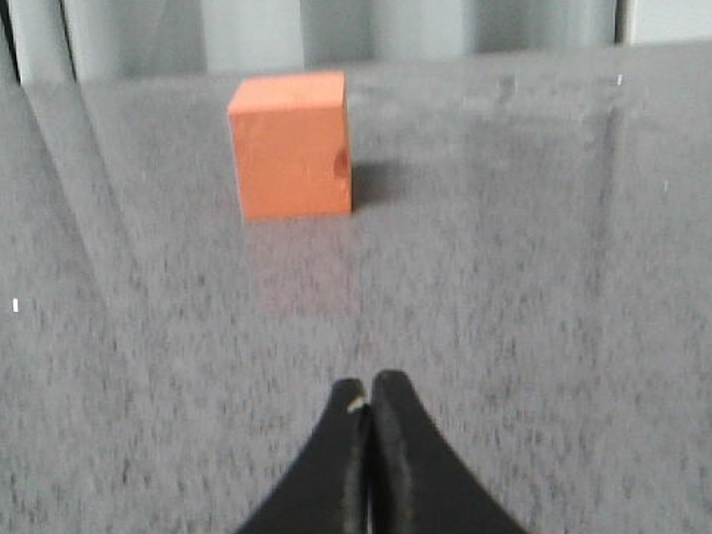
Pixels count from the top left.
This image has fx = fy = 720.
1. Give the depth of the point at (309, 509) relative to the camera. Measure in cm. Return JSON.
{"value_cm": 7.7}
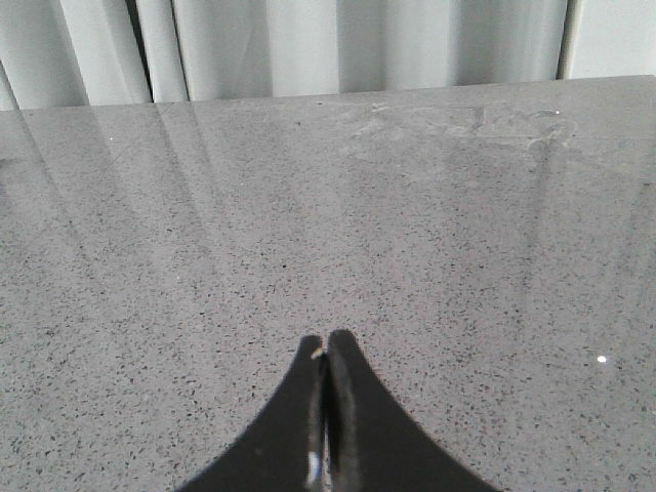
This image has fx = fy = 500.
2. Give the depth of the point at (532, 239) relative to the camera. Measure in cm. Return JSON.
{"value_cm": 39.4}
